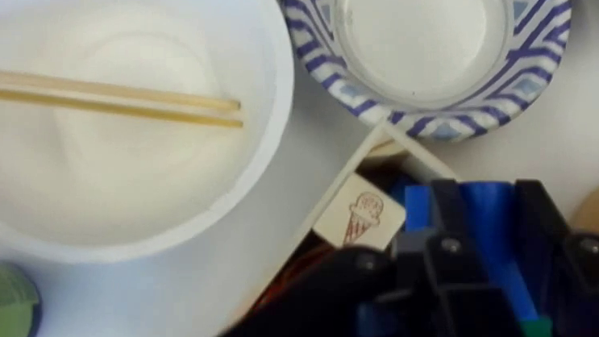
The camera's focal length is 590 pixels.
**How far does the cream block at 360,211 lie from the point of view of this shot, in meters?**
0.248m

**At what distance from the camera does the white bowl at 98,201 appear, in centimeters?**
29.6cm

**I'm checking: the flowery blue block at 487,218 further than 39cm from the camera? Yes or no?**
no

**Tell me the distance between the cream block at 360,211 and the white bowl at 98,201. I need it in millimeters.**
129mm

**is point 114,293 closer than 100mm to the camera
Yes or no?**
no

